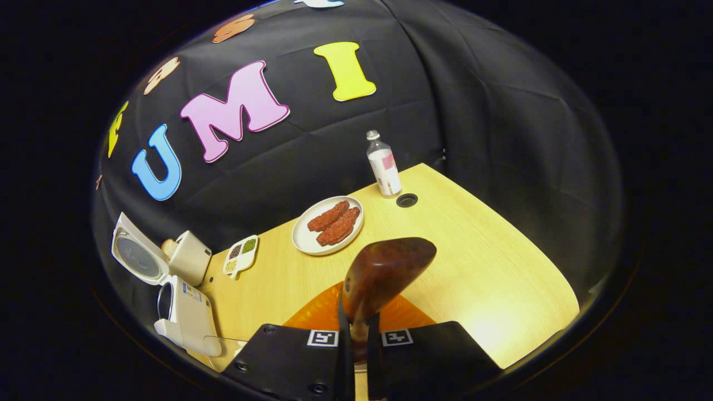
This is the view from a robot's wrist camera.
Which object lies further away from the lens, the wooden table near x=473, y=250 or pixel x=381, y=312?
wooden table near x=473, y=250

Which object lies further away from the lens, the dark reddish-brown wooden spoon near x=387, y=267 or the small bottle near x=384, y=167?
small bottle

Which object lies further away from the lens, the plate near x=301, y=236 or pixel x=439, y=264?
plate near x=301, y=236

Which object lies further away from the lens, pixel x=278, y=171 or pixel x=284, y=103?
pixel x=278, y=171

Which object lies further away from the lens, pixel x=444, y=122 or pixel x=503, y=171?
pixel x=444, y=122

